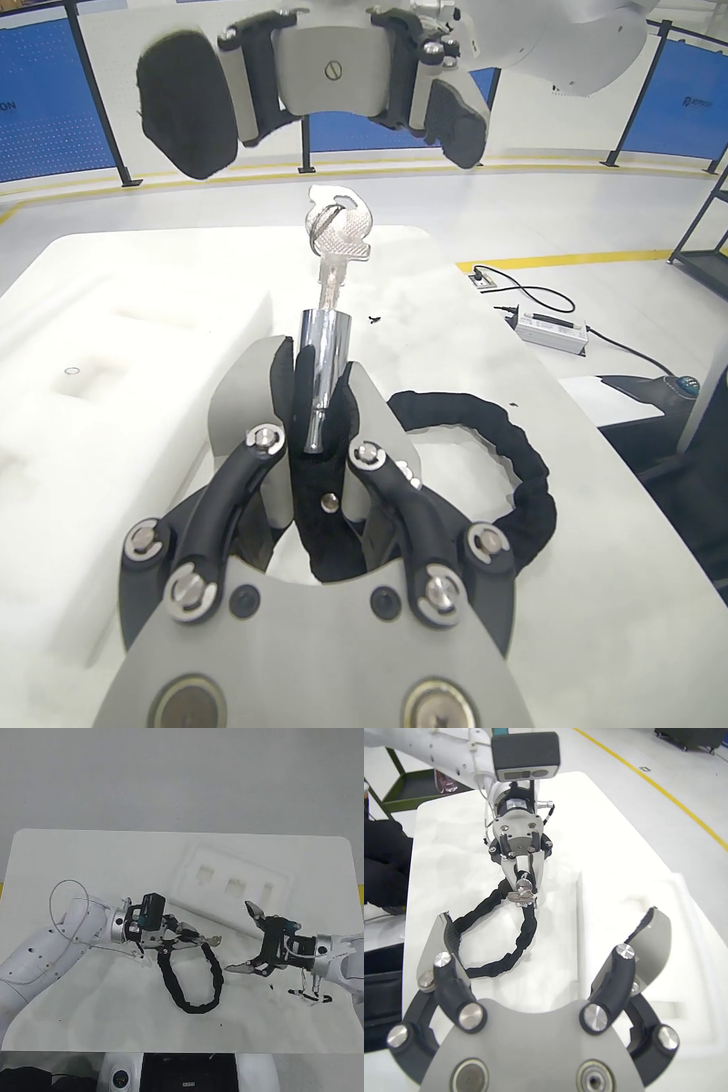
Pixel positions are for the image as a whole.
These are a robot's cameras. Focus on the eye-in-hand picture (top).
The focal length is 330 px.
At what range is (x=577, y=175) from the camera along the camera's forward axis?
3.17 meters

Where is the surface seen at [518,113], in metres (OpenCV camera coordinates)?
(1.381, -2.233, 3.053)

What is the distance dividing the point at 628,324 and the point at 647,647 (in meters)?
1.74

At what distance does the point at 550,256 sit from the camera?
1998 millimetres

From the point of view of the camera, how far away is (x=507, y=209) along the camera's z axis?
245.5 centimetres

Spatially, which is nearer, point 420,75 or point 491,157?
point 420,75

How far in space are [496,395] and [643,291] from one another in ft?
6.57

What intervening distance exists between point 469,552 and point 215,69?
19.5 centimetres

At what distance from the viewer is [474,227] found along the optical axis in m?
2.20

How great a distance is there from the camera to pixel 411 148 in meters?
2.96

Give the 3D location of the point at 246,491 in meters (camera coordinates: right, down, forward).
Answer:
(-0.027, 0.030, 0.074)

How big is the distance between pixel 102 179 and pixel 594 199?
3.97m

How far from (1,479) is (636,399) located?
0.89m

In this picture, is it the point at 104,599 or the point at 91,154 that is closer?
the point at 104,599

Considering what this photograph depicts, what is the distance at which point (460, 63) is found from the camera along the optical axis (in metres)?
0.15

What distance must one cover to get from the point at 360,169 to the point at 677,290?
7.855 ft

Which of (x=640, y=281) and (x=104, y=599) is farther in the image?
(x=640, y=281)

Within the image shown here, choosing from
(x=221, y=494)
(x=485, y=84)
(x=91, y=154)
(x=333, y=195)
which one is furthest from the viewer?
(x=485, y=84)

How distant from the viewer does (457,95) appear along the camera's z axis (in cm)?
13.5

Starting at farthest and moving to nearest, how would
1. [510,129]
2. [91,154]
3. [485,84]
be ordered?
1. [510,129]
2. [485,84]
3. [91,154]

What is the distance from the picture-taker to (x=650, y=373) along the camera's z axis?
1332mm

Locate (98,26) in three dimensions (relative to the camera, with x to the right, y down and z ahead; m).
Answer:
(-1.711, -2.226, 1.762)

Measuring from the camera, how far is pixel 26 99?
1856 millimetres
